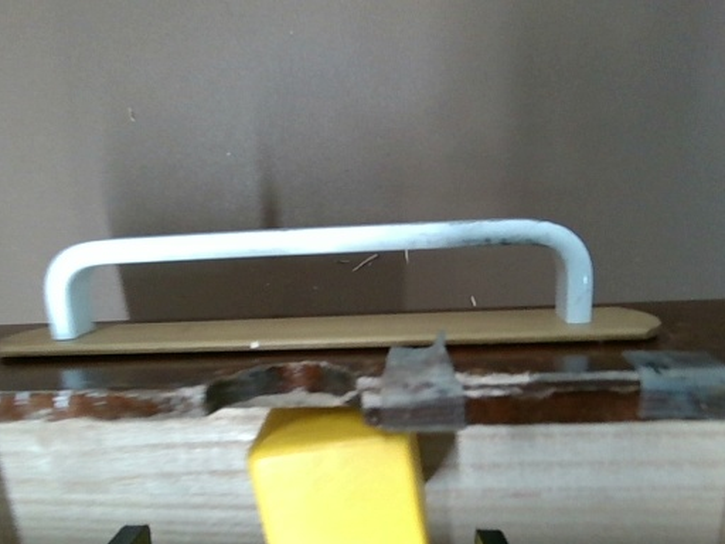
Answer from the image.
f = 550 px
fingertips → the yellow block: 1.9 cm.
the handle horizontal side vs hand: Left.
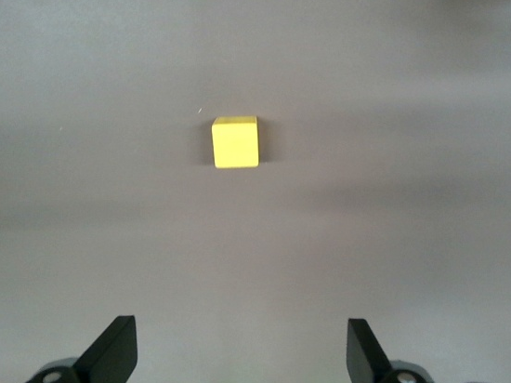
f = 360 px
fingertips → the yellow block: 26.7 cm.
